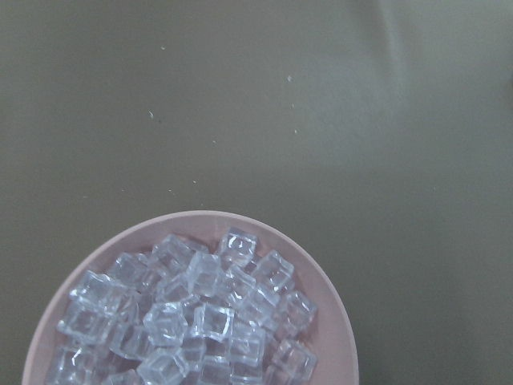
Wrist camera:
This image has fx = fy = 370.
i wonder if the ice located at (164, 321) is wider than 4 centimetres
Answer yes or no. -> No.
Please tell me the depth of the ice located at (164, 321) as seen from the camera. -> It's roughly 25.9 centimetres from the lens.
